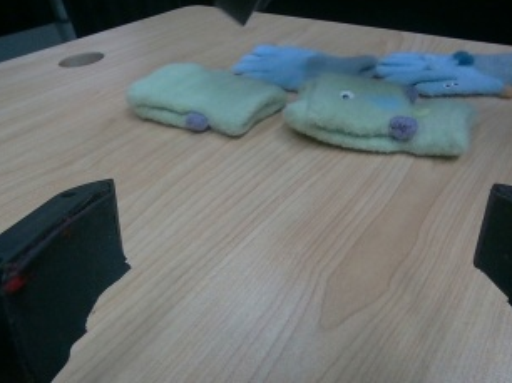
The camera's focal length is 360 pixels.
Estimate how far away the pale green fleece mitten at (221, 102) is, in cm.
27.6
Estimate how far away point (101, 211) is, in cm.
8.1
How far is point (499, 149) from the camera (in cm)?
22.2
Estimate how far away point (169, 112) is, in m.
0.266
